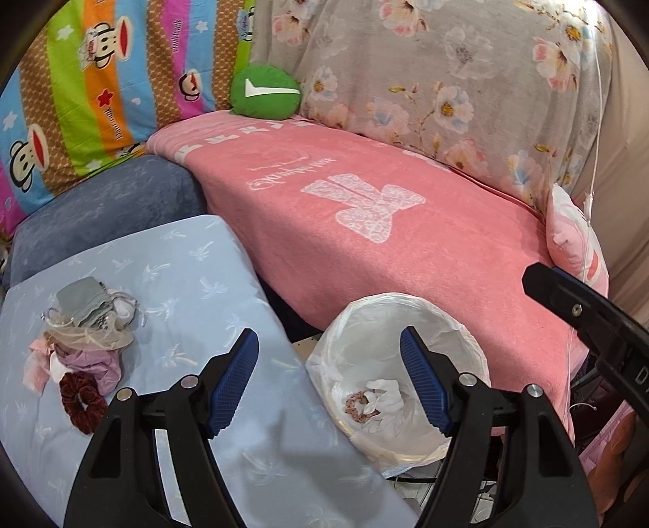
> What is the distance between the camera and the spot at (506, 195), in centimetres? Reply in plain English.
Relative to the camera, the spot at (506, 195) sits at a depth of 72.9cm.
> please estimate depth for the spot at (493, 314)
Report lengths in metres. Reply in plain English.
Relative to the camera, the spot at (493, 314) sits at a depth of 0.346m.
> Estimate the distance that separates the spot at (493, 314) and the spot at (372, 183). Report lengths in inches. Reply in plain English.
Straight-line distance, the spot at (493, 314) to the spot at (372, 183): 16.5in.
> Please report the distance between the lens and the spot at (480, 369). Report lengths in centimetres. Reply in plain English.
The distance from the camera to the spot at (480, 369) is 29.4cm.
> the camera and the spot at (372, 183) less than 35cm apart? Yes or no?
no
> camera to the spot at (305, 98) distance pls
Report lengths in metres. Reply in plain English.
The spot at (305, 98) appears at a camera distance of 0.999m.
